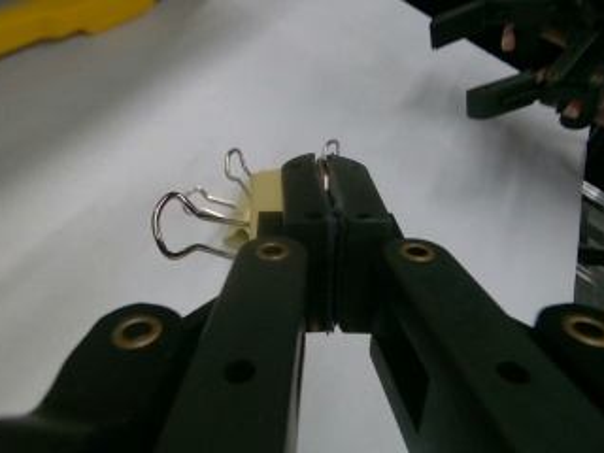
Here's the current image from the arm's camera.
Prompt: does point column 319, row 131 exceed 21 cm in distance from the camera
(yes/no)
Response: yes

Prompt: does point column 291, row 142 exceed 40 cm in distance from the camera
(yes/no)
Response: no

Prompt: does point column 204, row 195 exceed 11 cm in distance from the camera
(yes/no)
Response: yes

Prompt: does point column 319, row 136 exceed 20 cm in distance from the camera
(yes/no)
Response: yes

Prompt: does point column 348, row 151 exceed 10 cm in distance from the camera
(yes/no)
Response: yes

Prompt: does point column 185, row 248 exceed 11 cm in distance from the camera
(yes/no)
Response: yes

